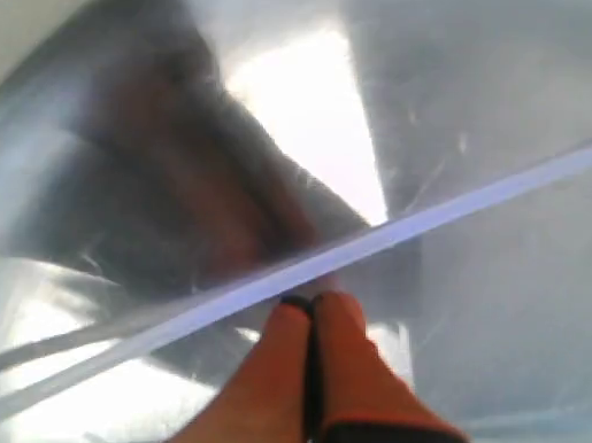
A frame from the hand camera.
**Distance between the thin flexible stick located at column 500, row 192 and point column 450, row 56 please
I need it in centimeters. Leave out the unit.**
3.6

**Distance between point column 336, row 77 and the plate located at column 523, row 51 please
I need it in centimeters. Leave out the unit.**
4.5

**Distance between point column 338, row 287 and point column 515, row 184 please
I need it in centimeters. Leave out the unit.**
5.0

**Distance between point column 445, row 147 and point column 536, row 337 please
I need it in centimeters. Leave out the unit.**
5.9

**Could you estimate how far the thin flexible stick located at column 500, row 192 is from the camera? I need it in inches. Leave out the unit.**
5.4

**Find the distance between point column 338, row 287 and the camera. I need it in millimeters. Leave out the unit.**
139

